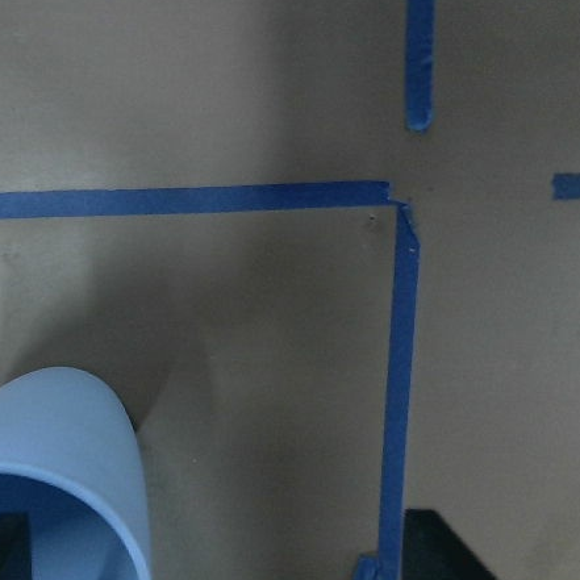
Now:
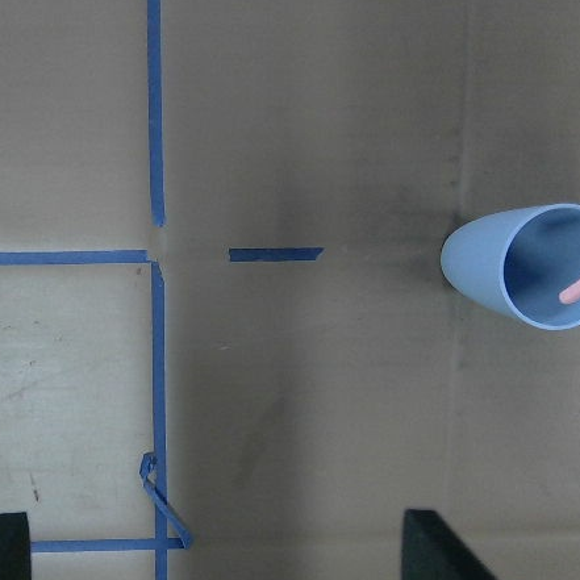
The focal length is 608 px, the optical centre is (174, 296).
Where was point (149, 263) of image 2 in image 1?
[392, 207]
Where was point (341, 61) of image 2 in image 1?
out of view
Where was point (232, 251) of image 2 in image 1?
[559, 180]
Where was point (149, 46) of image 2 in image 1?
out of view
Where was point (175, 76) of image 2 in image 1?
out of view
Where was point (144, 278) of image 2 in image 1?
[380, 236]
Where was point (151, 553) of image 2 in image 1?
out of view
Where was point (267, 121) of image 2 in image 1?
out of view
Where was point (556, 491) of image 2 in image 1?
out of view
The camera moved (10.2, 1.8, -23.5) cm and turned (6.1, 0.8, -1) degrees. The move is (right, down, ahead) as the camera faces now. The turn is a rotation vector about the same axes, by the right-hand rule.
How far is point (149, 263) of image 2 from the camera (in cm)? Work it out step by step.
Match in image 1: (392, 207)
Lens distortion: small
With the camera's turn undone = (392, 207) rotated by (-6.1, -0.8, 1) degrees = (381, 276)
Parallax in x = 381 − 149 = 232 px
Pixels from centre = 381 − 174 = 207 px
Depth = (focal length × move right − pixels from centre × move ahead) ÷ parallax = (608 × 10.2 − 207 × (-23.5)) ÷ 232 = (6201.6 − (-4864.5)) ÷ 232 = 11066.1 ÷ 232 = 47.7 cm
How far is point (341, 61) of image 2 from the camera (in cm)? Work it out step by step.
Match in image 1: out of view, so can't triangulate
Estimated depth ≈ 45.7 cm
